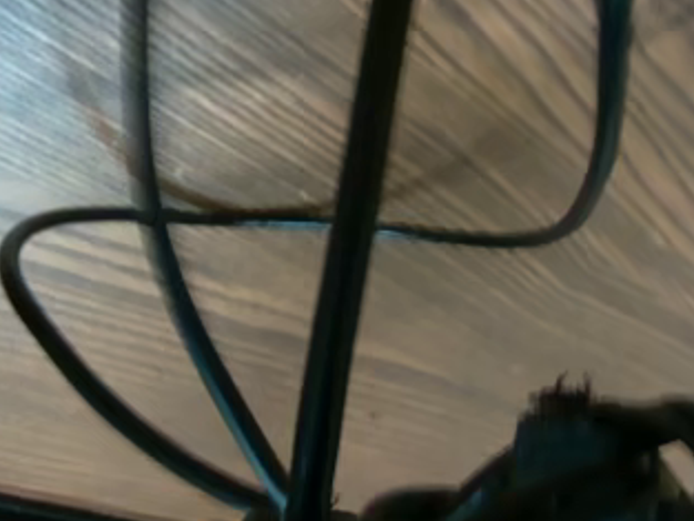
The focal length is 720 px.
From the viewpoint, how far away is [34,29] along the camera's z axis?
7.41 inches

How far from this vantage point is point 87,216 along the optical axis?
23.8cm

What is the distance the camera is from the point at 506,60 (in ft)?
0.722

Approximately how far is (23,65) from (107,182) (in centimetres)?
4.6

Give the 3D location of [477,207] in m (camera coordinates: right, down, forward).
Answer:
(0.047, -0.019, 0.264)

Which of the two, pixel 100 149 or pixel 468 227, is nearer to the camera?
pixel 100 149

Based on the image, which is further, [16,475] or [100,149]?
[16,475]

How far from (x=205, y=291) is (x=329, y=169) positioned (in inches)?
2.86

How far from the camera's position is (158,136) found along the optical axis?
0.720 ft

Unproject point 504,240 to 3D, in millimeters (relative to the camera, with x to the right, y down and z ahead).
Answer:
(60, -7, 280)

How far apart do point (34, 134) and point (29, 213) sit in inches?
1.31

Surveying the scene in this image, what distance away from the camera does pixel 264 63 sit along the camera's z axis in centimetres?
20.7

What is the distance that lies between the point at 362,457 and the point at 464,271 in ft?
0.498

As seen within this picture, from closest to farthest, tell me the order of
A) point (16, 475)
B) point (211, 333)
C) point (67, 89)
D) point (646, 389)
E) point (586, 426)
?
1. point (586, 426)
2. point (67, 89)
3. point (211, 333)
4. point (16, 475)
5. point (646, 389)

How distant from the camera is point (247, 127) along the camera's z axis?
0.730 ft

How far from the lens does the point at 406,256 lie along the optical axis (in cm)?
27.8

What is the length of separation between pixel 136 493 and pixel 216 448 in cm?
6.2

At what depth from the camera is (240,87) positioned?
0.212 m

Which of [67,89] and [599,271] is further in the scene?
[599,271]

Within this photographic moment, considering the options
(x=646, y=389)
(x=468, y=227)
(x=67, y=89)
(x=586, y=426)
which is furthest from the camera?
(x=646, y=389)

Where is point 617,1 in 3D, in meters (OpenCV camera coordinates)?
(0.076, -0.073, 0.211)

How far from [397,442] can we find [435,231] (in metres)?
0.159

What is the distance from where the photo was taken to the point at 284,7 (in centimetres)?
19.6
